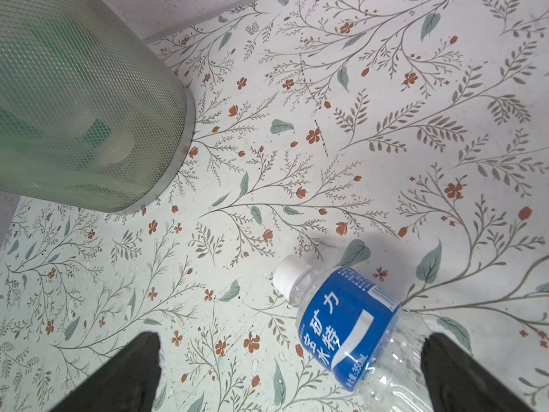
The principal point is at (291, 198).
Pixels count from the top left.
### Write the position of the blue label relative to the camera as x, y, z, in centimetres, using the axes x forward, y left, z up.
(17.4, -3.6, -7.1)

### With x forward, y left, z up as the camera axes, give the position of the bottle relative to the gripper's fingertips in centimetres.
(7.1, -4.2, -3.1)

